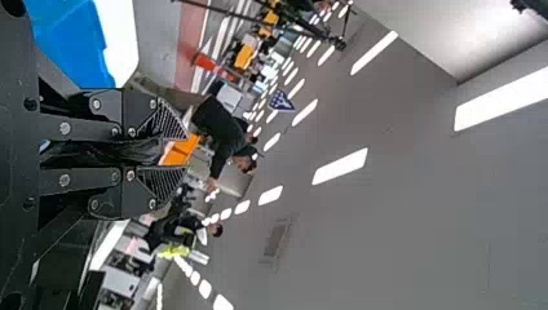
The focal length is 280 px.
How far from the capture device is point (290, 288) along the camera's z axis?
11.303 feet

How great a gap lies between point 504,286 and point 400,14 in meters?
1.958

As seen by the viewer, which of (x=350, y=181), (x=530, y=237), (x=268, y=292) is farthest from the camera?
(x=268, y=292)

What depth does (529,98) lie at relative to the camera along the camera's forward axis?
183.6 centimetres

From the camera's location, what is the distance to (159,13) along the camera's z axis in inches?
106.07

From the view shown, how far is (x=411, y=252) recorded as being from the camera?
2088 mm

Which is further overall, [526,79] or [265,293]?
[265,293]

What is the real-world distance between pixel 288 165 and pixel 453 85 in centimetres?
365.0

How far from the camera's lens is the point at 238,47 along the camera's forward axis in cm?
730.8

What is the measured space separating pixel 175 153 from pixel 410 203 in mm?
2019

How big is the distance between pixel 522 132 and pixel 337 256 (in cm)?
189.0

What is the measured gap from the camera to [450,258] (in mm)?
1789

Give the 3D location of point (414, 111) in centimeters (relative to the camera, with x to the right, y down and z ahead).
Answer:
(147.0, -44.1, 293.2)

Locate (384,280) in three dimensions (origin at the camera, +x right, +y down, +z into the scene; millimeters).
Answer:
(862, 1001, 2180)

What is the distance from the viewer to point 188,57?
4306mm

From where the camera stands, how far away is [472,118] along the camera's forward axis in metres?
2.178

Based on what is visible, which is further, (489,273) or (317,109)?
(317,109)

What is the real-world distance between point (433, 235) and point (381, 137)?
1493mm

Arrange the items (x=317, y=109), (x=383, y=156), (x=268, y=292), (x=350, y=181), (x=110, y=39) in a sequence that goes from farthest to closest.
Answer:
(x=317, y=109)
(x=268, y=292)
(x=350, y=181)
(x=383, y=156)
(x=110, y=39)

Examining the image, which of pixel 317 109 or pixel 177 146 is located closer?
pixel 177 146

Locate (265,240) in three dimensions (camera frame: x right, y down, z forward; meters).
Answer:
(-0.156, 1.535, 4.909)

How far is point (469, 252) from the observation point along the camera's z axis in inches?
66.89

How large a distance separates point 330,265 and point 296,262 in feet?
2.531
